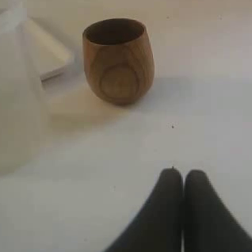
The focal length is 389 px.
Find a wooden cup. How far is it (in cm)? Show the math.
Location: (119, 59)
Endpoints: (112, 18), (124, 106)
Apparent size = √((124 − 112)² + (106 − 18)²) = 89 px
Real size ≈ 10.5 cm
Distance from the camera = focal length × real size ÷ apparent size = 389 × 10.5 ÷ 89 = 45.9 cm
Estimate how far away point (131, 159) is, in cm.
38.9
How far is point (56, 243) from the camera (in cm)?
31.3
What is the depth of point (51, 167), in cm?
38.5
